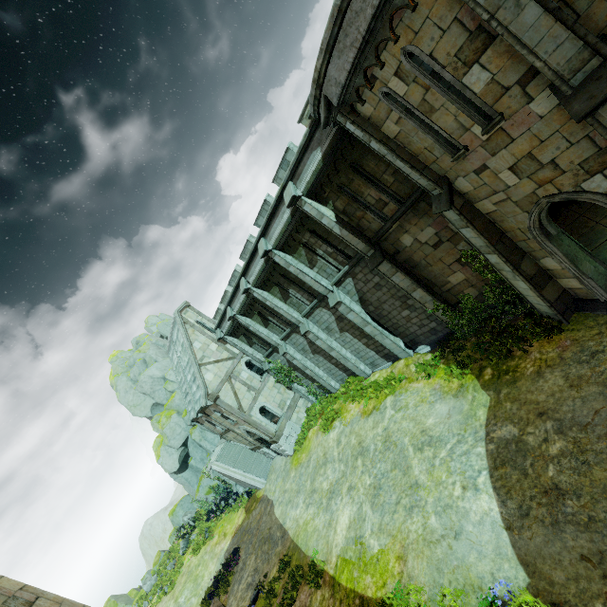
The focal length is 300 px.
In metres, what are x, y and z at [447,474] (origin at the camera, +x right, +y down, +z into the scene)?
(4.49, 5.35, 9.49)

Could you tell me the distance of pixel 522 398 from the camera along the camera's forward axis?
9.26 m

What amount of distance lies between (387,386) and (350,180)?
10.1 metres

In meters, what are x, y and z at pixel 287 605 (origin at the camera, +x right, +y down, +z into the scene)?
(-0.65, 12.58, 12.64)

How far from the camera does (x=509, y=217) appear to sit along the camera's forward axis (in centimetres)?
847

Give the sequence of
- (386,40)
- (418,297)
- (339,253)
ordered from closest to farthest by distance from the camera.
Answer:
(386,40) → (418,297) → (339,253)

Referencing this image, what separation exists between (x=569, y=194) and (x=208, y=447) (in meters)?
35.8

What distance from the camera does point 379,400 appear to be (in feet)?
51.3

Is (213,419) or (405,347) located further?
(213,419)

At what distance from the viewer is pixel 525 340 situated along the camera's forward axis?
1027 cm

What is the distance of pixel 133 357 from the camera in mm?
37688

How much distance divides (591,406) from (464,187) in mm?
6496

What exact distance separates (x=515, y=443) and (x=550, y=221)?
20.3ft

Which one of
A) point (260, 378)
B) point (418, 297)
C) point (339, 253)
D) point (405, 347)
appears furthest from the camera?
point (260, 378)

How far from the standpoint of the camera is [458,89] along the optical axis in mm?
6820

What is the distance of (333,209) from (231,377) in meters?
15.9

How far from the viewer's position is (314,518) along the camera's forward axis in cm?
1516

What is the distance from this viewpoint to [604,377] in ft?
25.3

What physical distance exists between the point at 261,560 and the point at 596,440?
59.9ft

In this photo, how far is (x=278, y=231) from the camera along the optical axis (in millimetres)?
14695

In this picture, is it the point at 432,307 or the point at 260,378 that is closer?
the point at 432,307

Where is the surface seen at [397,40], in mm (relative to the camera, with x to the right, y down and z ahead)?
(1975, -5508, 6352)

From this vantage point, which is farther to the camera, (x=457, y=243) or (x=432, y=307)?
(x=432, y=307)
